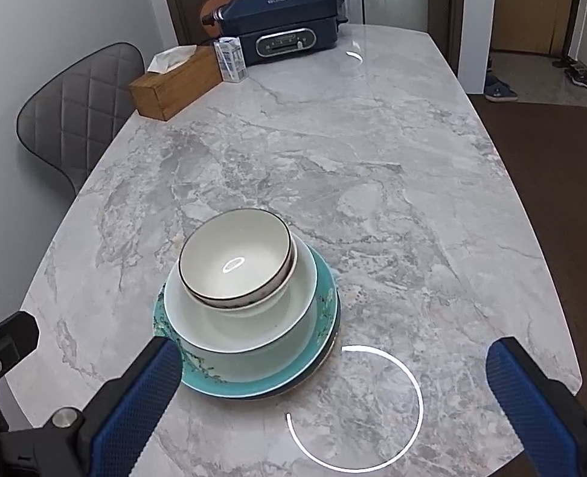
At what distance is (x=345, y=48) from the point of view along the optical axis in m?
0.921

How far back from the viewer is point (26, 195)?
95.8 centimetres

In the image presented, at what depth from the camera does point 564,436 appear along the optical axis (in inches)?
2.35

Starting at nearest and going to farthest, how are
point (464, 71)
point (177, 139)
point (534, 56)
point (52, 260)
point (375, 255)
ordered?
1. point (375, 255)
2. point (52, 260)
3. point (177, 139)
4. point (464, 71)
5. point (534, 56)

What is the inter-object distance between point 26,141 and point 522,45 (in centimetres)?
357.6

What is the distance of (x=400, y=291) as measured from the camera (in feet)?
1.375

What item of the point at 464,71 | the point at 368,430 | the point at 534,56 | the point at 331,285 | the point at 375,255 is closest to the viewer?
the point at 368,430

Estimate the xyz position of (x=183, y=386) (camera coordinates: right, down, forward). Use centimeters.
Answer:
(-12.7, 16.6, 38.4)

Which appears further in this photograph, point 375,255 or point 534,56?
point 534,56

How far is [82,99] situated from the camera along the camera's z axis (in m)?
0.960

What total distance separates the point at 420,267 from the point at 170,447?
0.362m

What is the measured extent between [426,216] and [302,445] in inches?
13.22

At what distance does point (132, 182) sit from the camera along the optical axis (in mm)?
655

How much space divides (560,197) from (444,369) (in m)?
1.605

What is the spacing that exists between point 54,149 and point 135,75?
36.2 centimetres

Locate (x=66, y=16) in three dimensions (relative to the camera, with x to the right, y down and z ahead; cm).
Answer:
(-89.9, -83.1, 102.9)

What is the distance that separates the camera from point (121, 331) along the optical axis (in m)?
0.445

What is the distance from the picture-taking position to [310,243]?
19.29 inches

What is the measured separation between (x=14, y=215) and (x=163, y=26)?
56.34 inches

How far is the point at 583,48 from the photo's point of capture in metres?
2.279

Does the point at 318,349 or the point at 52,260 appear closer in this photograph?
the point at 318,349

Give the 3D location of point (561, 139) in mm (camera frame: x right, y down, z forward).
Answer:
(1584, -595, 1728)

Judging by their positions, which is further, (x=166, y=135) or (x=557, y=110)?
(x=557, y=110)
